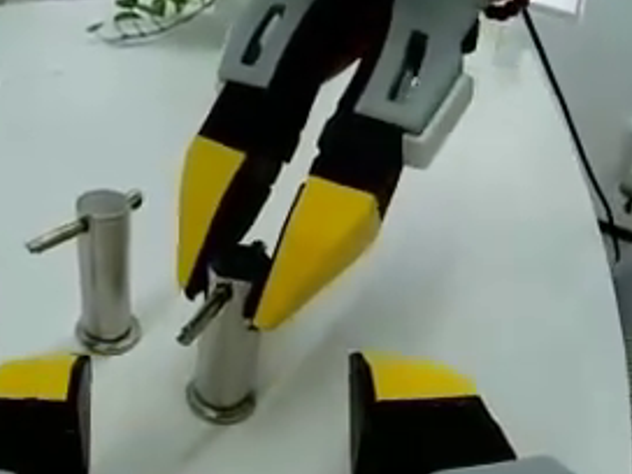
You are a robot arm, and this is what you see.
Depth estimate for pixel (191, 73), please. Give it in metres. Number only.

0.554

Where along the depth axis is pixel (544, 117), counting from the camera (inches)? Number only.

26.8

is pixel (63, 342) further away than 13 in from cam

No

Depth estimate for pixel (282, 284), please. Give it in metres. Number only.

0.135

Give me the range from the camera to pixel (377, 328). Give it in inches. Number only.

9.0

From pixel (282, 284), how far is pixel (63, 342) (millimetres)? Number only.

105

